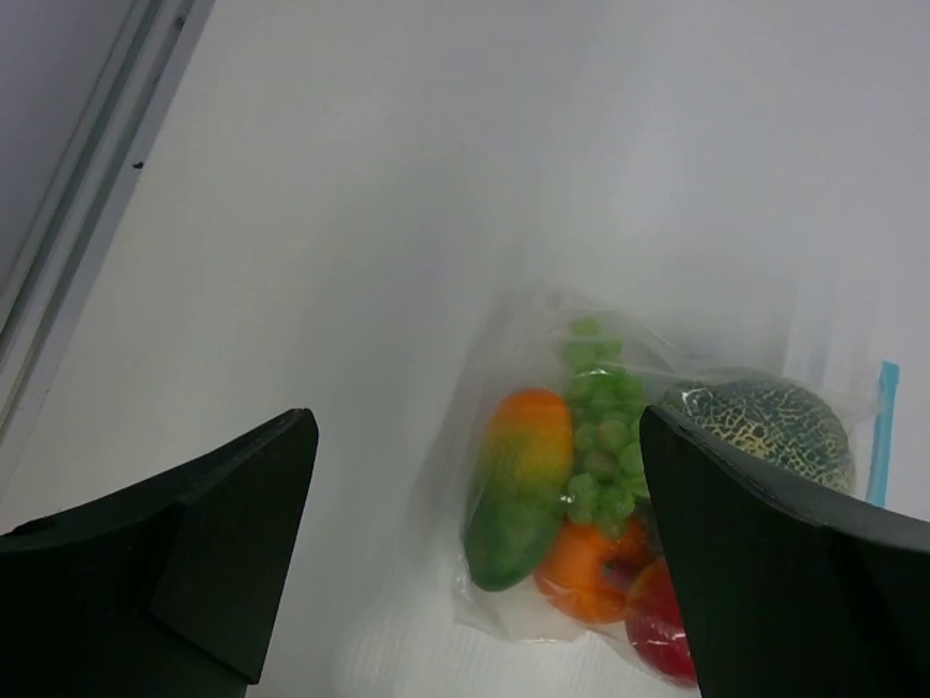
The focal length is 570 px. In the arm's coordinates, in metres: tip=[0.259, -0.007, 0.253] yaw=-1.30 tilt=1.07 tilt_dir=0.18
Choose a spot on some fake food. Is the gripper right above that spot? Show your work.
Fake food: at (589, 495)
Going straight down, the gripper lands at: (421, 446)
Error right in the picture ≈ 0.091 m
Error up in the picture ≈ -0.028 m
Picture right, in the arm's axes = (cos(yaw), sin(yaw)) = (cos(-1.30), sin(-1.30)) = (0.267, -0.964)
Picture up, in the arm's axes = (-sin(yaw), cos(yaw)) = (0.964, 0.267)
Move = error right × picture right + error up × picture up = 0.091 × (0.267, -0.964) + (-0.028) × (0.964, 0.267) = (-0.003, -0.095) m
Goal = tip + move = (0.259, -0.007) + (-0.003, -0.095) = (0.256, -0.102) m
Length of the move = √((-0.003)² + (-0.095)²) = 0.095 m
Lined up (within 0.02 m)? 0.095 ≥ 0.02, so no
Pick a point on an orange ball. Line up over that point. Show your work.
Orange ball: at (589, 567)
Going straight down, the gripper lands at: (421, 446)
Error right in the picture ≈ 0.094 m
Error up in the picture ≈ -0.070 m
Picture right, in the arm's axes = (cos(yaw), sin(yaw)) = (cos(-1.30), sin(-1.30)) = (0.267, -0.964)
Picture up, in the arm's axes = (-sin(yaw), cos(yaw)) = (0.964, 0.267)
Move = error right × picture right + error up × picture up = 0.094 × (0.267, -0.964) + (-0.070) × (0.964, 0.267) = (-0.042, -0.109) m
Goal = tip + move = (0.259, -0.007) + (-0.042, -0.109) = (0.217, -0.116) m
Length of the move = √((-0.042)² + (-0.109)²) = 0.117 m
Lined up before moving (within 0.02 m)? 0.117 ≥ 0.02, so no
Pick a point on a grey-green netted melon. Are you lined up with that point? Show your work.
Grey-green netted melon: at (763, 422)
Going straight down, the gripper lands at: (421, 446)
Error right in the picture ≈ 0.175 m
Error up in the picture ≈ 0.011 m
Picture right, in the arm's axes = (cos(yaw), sin(yaw)) = (cos(-1.30), sin(-1.30)) = (0.267, -0.964)
Picture up, in the arm's axes = (-sin(yaw), cos(yaw)) = (0.964, 0.267)
Move = error right × picture right + error up × picture up = 0.175 × (0.267, -0.964) + 0.011 × (0.964, 0.267) = (0.057, -0.166) m
Goal = tip + move = (0.259, -0.007) + (0.057, -0.166) = (0.316, -0.173) m
Length of the move = √(0.057² + (-0.166)²) = 0.176 m
Lined up (within 0.02 m)? 0.176 ≥ 0.02, so no
